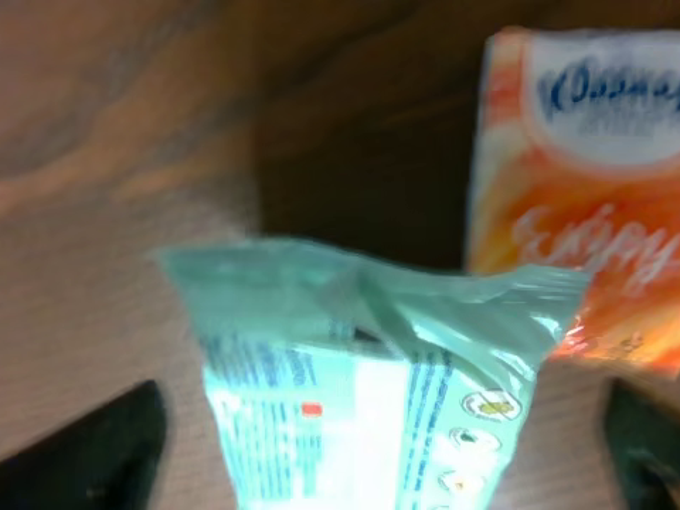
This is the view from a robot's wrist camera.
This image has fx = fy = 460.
Q1. Relative to the hand, does the packet at pixel <618, 114> fall on the left or right?
(A) right (B) left
A1. (A)

Q2. vertical offset of the packet at pixel <618, 114> from the tool axis in the gripper's frame?
(A) up 0.06 m (B) down 0.06 m
A2. (A)

